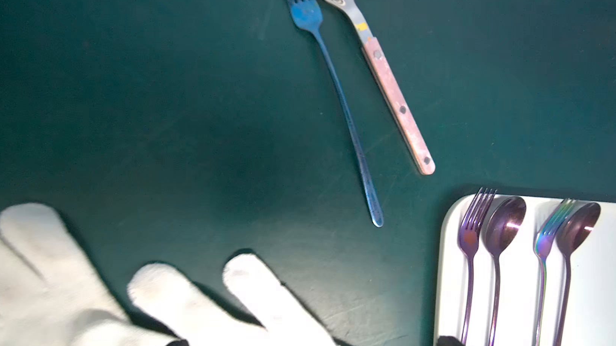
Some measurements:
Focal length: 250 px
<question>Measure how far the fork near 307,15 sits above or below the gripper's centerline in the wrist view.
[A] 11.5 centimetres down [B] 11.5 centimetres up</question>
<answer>B</answer>
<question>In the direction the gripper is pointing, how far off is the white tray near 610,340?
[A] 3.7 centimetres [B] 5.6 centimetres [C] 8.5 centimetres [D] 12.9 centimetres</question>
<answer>D</answer>
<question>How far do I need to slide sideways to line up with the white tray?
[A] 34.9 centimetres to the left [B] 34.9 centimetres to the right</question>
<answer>B</answer>
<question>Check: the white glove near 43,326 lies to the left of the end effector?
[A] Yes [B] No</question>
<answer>A</answer>
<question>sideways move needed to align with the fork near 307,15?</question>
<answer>0.5 centimetres to the left</answer>
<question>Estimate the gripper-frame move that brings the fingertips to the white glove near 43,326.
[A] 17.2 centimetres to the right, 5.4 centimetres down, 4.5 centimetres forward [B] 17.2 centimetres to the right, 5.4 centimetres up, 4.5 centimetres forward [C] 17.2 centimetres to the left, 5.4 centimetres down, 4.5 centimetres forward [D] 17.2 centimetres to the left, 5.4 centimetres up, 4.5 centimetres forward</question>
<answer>C</answer>
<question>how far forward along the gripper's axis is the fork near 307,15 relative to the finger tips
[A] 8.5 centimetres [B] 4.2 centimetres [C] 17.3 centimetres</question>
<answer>C</answer>
